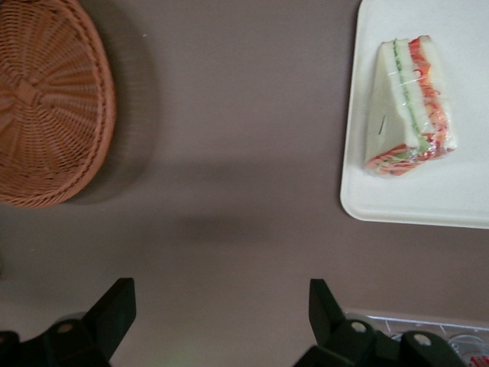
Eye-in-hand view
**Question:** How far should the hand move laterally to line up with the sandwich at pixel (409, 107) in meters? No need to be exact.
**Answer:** The sideways correction needed to align the end effector with the sandwich at pixel (409, 107) is 0.15 m right.

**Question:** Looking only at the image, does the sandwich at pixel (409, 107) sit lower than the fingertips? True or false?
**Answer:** False.

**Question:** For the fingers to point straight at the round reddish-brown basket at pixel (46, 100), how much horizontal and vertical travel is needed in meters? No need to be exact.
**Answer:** The gripper is lined up with the round reddish-brown basket at pixel (46, 100) once it moves 0.25 m left and 0.13 m up.

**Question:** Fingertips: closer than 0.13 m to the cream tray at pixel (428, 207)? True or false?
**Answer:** false

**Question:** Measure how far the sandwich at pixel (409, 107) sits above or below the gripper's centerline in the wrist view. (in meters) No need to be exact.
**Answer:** In the gripper frame, the vertical correction needed to align with the sandwich at pixel (409, 107) is 0.10 m up.

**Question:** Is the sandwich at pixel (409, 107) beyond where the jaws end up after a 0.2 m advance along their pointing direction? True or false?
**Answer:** false

